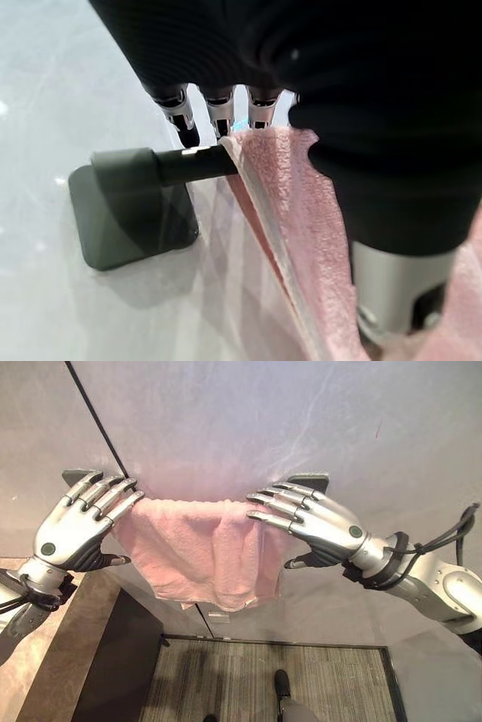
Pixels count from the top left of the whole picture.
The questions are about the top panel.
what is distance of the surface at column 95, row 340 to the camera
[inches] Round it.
Maybe 5 inches.

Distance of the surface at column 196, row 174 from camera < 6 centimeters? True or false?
False

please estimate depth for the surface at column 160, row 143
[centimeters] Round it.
I'd say 18 centimeters.

